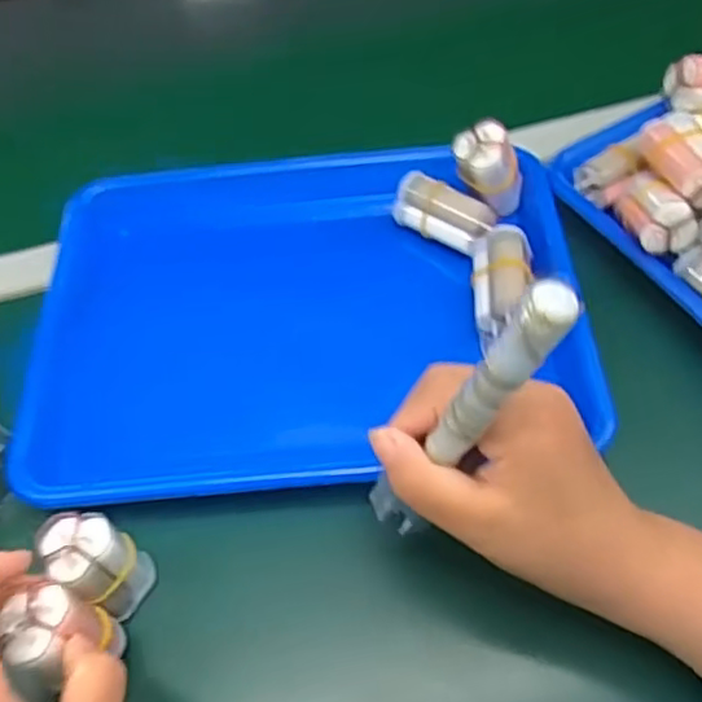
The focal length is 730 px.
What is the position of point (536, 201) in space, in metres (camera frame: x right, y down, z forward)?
(0.127, -0.102, 0.497)

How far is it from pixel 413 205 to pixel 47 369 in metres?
0.26

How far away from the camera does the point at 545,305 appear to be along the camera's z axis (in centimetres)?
22.8

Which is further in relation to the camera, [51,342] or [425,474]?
[51,342]

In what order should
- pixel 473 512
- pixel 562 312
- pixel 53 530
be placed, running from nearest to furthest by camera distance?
1. pixel 562 312
2. pixel 473 512
3. pixel 53 530

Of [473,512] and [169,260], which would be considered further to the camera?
[169,260]

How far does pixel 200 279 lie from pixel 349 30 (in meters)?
2.08

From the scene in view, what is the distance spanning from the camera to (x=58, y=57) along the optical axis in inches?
70.11

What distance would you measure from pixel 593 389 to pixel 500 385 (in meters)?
0.17

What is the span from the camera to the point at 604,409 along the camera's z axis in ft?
1.29

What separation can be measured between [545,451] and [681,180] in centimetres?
24.2

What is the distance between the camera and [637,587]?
0.29 metres

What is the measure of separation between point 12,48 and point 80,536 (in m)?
1.72

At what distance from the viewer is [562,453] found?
28.8 cm

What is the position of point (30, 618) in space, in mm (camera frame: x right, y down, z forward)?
(-137, 114, 310)

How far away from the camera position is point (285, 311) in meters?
0.55

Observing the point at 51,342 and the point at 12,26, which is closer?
the point at 51,342

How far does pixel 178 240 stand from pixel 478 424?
33.8 centimetres

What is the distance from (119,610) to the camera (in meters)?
0.37

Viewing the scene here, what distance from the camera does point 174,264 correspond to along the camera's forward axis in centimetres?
53.7

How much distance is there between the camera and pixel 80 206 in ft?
1.68

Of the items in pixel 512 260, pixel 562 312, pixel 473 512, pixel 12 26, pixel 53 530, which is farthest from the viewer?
pixel 12 26

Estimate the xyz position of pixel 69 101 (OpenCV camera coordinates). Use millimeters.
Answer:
(-710, -628, 1829)
